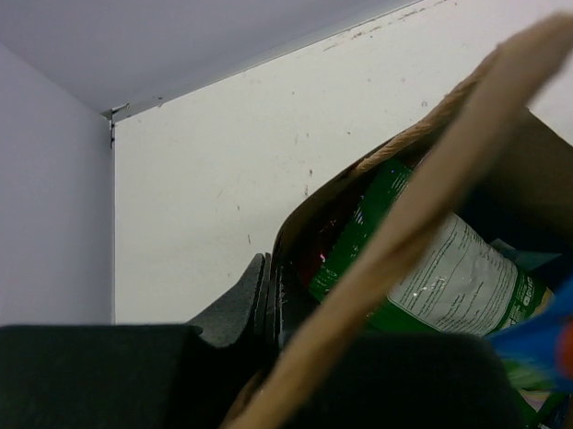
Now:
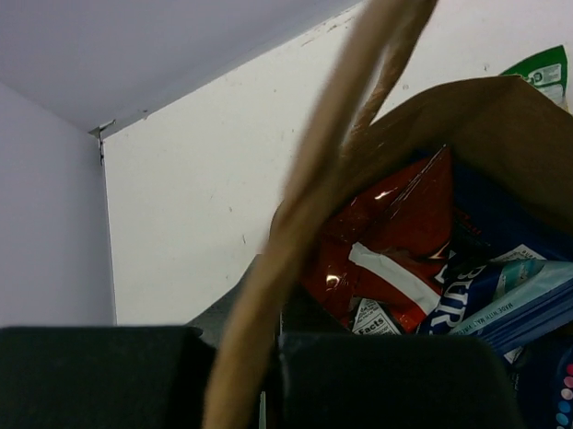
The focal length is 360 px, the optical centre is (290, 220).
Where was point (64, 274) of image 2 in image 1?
[66, 256]
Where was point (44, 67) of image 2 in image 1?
[64, 46]
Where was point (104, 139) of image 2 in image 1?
[116, 122]
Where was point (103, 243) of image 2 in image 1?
[107, 227]
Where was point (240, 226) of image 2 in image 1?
[247, 226]
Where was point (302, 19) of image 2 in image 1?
[327, 23]
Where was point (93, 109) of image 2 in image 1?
[108, 91]
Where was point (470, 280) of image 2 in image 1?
moved
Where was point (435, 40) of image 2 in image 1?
[458, 59]
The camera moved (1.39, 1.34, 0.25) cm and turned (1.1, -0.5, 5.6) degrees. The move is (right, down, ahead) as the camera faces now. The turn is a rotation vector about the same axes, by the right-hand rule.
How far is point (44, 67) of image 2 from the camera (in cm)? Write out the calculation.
Match in image 1: (64, 46)
Lens distortion: small
Corrected for the turn = (64, 46) rotated by (-1.1, 0.5, -5.6) degrees = (55, 78)
Parallax in x = 55 - 44 = 11 px
Pixels from centre = 55 - 290 = -235 px
Depth = (focal length * move right - pixels from centre * move ahead) / parallax = (360 * 1.39 - (-235) * 0.25) / 11 = (500.4 - (-58.75)) / 11 = 559.15 / 11 = 50.8 cm
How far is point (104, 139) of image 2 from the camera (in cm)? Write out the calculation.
Match in image 1: (116, 122)
Lens distortion: small
Corrected for the turn = (116, 122) rotated by (-1.1, 0.5, -5.6) degrees = (112, 147)
Parallax in x = 112 - 104 = 8 px, too small to triangulate
Depth by eye: about 61.3 cm
